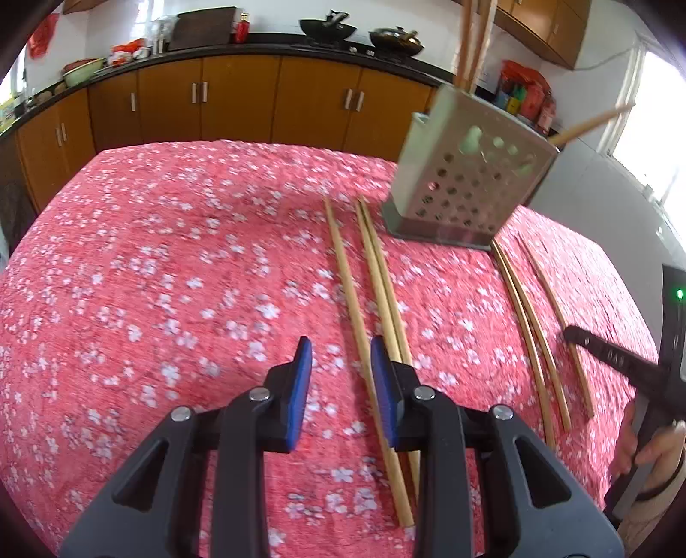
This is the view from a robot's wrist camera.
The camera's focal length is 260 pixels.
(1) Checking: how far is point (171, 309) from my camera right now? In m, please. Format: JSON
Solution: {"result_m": 0.144}
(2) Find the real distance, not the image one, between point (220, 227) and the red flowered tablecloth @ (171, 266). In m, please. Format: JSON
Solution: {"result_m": 0.055}
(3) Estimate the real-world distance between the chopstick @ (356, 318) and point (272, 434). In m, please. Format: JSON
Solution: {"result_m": 0.112}
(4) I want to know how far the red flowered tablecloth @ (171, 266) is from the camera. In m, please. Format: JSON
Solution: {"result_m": 0.164}
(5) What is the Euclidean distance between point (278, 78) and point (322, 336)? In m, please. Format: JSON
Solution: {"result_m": 1.272}
